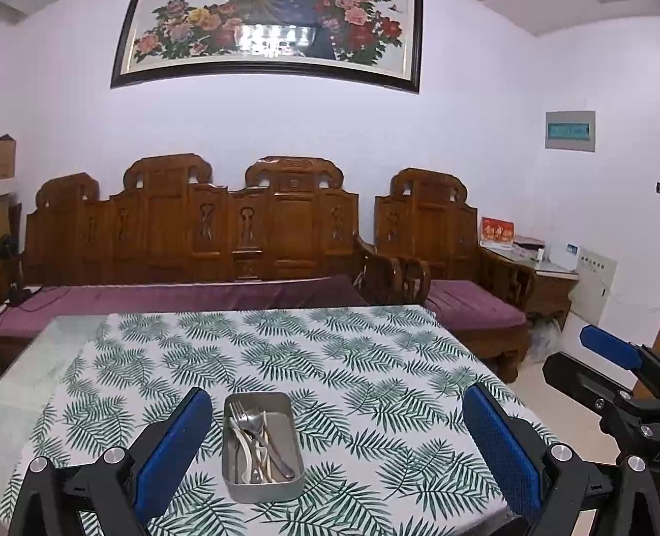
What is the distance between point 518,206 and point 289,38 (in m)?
1.88

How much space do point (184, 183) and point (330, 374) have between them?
1.32m

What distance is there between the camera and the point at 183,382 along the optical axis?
61.0 cm

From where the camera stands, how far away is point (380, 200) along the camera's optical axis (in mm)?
1738

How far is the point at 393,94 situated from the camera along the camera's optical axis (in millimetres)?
1617

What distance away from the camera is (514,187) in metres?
1.92

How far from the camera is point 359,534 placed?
12.31 inches

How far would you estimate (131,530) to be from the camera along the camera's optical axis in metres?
0.04

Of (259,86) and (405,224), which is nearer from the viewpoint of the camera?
(259,86)

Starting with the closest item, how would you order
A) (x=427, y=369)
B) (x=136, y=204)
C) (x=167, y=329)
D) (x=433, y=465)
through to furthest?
(x=433, y=465) → (x=427, y=369) → (x=167, y=329) → (x=136, y=204)

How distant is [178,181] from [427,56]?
5.393 ft

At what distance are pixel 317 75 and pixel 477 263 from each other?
58.12 inches

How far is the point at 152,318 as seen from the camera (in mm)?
879

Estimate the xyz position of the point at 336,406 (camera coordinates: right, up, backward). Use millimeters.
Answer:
(13, -278, -590)

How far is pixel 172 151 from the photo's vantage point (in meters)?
1.47

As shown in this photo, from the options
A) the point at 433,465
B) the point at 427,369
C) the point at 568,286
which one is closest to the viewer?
the point at 433,465

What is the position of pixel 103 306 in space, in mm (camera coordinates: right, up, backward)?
(-1049, -147, -1163)

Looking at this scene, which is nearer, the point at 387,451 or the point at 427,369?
the point at 387,451

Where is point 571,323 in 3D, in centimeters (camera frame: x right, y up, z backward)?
(158.9, -31.9, -158.8)

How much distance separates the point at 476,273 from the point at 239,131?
162.9cm

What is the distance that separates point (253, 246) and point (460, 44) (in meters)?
1.88

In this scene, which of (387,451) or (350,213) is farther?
(350,213)

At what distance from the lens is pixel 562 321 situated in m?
1.62
